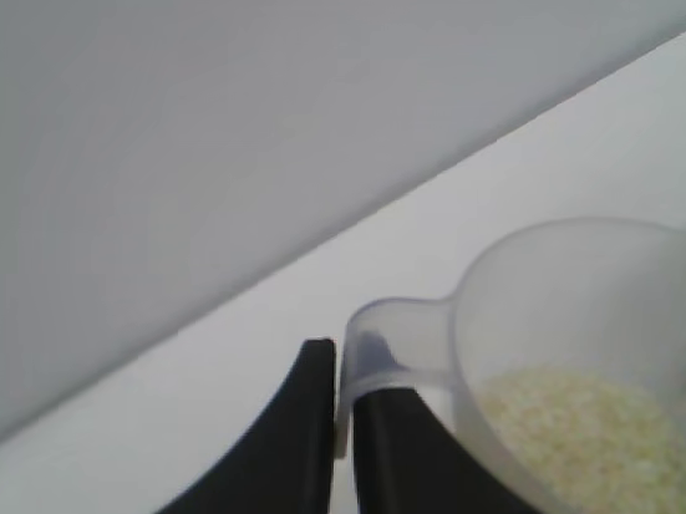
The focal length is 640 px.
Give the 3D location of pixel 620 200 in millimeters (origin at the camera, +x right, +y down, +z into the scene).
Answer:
(149, -30, 346)

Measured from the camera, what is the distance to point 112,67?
325 mm

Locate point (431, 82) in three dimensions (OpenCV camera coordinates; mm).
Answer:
(58, -115, 420)

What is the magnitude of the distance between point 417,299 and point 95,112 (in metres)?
0.19

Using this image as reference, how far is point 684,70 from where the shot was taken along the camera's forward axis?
0.43m

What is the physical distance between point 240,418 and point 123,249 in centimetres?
11.9

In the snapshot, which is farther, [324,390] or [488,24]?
[488,24]

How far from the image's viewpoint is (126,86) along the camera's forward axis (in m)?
0.33

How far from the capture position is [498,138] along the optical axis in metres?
0.46

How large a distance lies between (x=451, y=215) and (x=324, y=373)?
0.996ft

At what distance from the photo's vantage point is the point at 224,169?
37.8 centimetres

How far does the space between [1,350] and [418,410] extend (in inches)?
12.94

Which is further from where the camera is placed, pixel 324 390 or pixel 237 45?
pixel 237 45

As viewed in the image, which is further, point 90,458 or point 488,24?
point 488,24

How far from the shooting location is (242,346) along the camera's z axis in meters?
0.37

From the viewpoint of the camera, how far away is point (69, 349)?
374 millimetres

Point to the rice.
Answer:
(587,439)

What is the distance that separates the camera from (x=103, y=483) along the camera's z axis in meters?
0.33
